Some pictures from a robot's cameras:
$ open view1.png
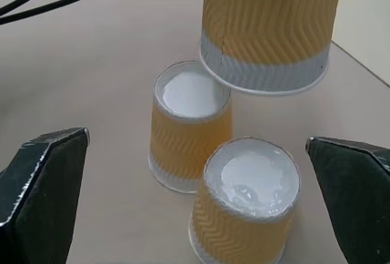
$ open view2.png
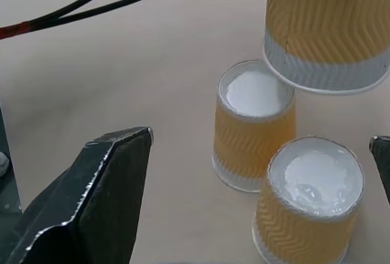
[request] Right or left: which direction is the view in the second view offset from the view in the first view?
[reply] Left
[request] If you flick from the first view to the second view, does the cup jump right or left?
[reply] Right
